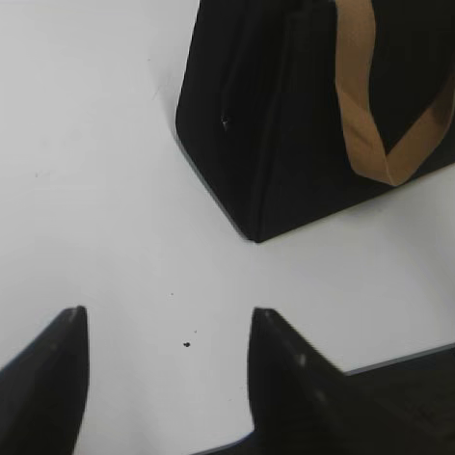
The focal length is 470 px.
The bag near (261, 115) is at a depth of 31.8 centimeters.
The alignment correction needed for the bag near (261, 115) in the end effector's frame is 6.4 centimeters right and 2.6 centimeters up.
